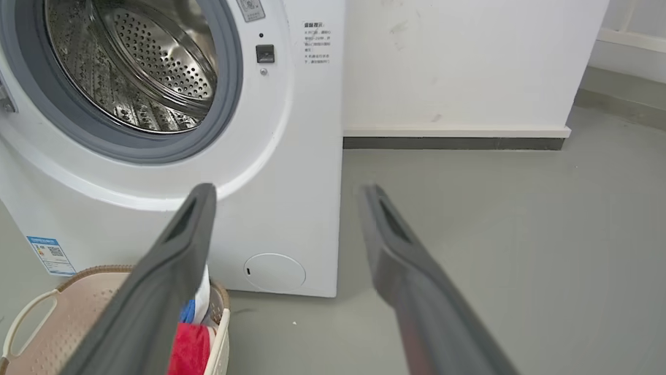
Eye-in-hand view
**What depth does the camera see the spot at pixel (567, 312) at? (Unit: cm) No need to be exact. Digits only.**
73

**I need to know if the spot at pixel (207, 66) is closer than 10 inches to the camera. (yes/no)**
No

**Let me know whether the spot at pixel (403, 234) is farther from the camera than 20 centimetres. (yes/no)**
No

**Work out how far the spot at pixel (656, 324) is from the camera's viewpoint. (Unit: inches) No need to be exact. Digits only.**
28

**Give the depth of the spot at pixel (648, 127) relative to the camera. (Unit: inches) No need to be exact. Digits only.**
51

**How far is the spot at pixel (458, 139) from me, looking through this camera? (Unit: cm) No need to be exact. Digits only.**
116

